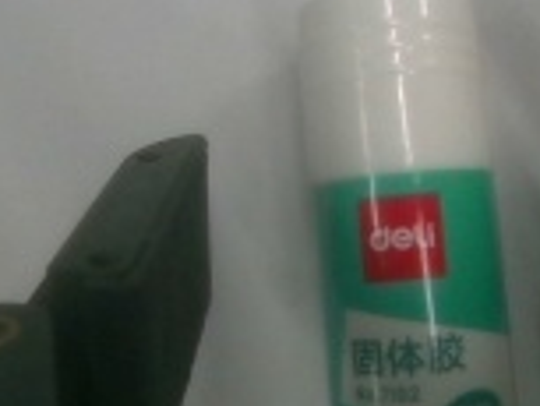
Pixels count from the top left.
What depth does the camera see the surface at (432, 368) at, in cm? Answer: 9.5cm
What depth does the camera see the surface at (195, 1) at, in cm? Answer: 12.9cm
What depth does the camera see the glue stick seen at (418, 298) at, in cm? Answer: 9.5cm
